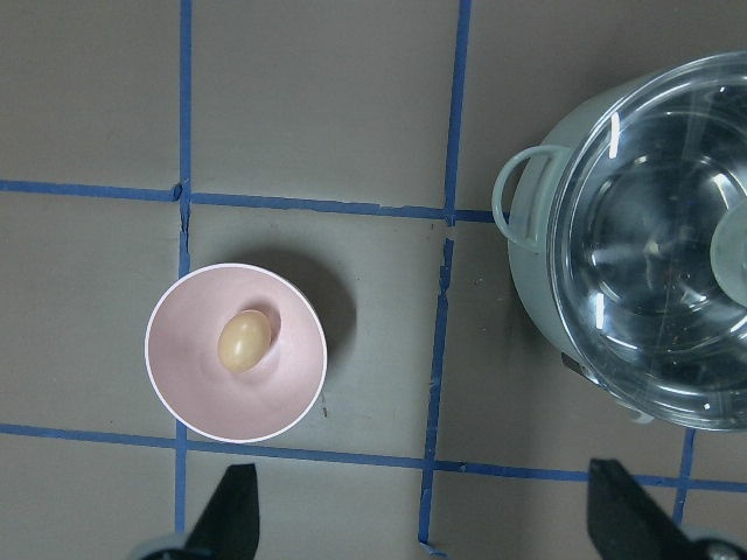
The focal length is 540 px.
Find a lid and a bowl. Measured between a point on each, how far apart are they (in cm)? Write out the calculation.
Lid: pixel (653, 257), depth ≈ 44.6 cm
Bowl: pixel (188, 384), depth ≈ 47.2 cm
Offset in the image plane ≈ 40.7 cm
Depth offset = 47.2 − 44.6 = 2.6 cm
Total distance = √(offset in the image plane² + depth offset²) = √(40.7² + 2.6²) = 40.8 cm
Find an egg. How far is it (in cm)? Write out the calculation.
Location: (243, 341)
Opposite edges: (244, 310), (244, 371)
Span in the image = 371 − 310 = 61 px
Actual span ≈ 5.4 cm
Distance = focal length × actual span / span in the image = 540 × 5.4 / 61 = 47.8 cm
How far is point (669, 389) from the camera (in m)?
0.38
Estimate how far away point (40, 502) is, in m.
0.54
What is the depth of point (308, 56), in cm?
46.8
